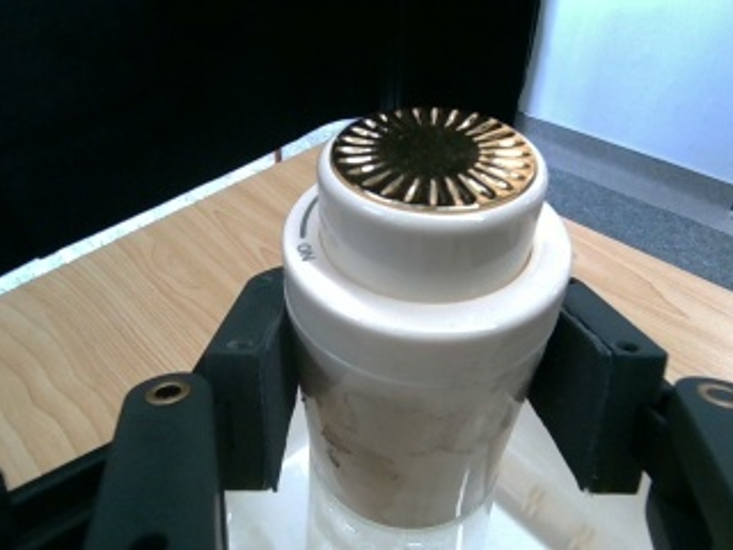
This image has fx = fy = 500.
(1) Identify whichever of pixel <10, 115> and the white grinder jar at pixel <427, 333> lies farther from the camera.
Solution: pixel <10, 115>
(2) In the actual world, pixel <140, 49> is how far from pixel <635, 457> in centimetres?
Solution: 119.1 centimetres
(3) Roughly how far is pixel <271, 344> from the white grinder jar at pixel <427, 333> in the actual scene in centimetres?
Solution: 2.6 centimetres
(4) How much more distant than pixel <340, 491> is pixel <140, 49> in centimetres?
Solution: 93.7 centimetres
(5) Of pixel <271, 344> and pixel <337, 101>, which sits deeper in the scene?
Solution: pixel <337, 101>
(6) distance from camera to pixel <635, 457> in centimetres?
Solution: 7.4 centimetres
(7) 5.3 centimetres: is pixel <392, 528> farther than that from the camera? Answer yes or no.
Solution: yes
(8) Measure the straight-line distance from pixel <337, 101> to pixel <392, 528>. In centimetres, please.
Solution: 146.1 centimetres
